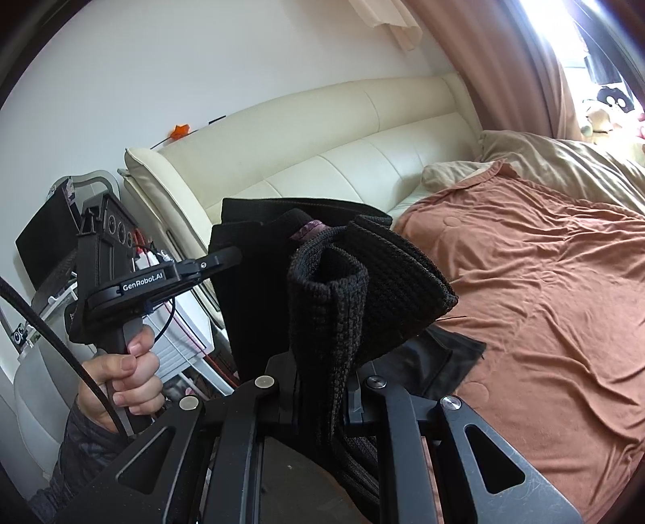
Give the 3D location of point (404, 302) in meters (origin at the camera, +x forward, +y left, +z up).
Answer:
(0.081, -0.028, -0.010)

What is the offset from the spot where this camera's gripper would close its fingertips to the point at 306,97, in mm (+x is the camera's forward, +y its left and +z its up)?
(741, 56, 764)

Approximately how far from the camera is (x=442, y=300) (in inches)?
3.06

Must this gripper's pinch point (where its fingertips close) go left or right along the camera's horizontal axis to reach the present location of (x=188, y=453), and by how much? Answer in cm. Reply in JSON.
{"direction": "left", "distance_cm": 3.7}

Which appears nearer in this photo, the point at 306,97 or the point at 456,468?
the point at 456,468

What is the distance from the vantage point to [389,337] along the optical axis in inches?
3.33

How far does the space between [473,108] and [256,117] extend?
4.211ft

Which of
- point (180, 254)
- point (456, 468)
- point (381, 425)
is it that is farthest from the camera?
point (180, 254)

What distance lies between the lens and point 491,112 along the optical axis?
1.006 m

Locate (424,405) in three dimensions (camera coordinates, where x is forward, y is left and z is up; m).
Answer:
(0.072, -0.035, -0.045)

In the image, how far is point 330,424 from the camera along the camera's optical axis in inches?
3.18

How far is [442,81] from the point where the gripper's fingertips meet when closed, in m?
1.819

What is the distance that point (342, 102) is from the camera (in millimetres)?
950

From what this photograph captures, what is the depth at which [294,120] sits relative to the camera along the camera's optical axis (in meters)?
0.856

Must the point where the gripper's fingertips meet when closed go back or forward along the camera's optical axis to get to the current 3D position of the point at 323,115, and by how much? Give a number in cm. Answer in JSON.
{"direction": "forward", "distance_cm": 78.6}

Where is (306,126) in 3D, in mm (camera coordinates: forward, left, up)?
(885, 50, 577)

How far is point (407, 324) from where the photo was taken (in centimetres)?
8.2

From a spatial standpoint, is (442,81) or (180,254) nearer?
(180,254)

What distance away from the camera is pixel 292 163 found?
0.879 m

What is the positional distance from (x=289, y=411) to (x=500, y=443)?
6.7cm

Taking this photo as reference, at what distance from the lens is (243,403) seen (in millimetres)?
71

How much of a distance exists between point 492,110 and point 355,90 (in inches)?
33.34

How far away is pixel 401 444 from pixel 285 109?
3.436 ft

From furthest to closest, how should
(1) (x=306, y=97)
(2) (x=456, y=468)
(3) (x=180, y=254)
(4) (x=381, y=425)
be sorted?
(1) (x=306, y=97) → (3) (x=180, y=254) → (4) (x=381, y=425) → (2) (x=456, y=468)

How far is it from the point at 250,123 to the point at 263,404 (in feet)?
3.089
